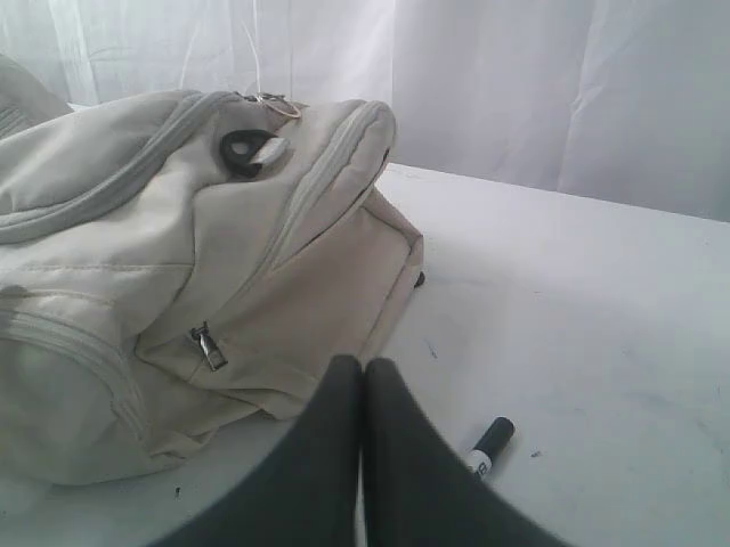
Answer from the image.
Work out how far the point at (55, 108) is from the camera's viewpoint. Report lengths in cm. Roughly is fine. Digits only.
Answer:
53
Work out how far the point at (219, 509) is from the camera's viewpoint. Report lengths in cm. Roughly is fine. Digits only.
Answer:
7
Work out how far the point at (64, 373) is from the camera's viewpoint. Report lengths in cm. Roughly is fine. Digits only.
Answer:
25
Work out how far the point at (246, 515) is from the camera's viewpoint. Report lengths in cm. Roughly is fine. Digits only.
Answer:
6
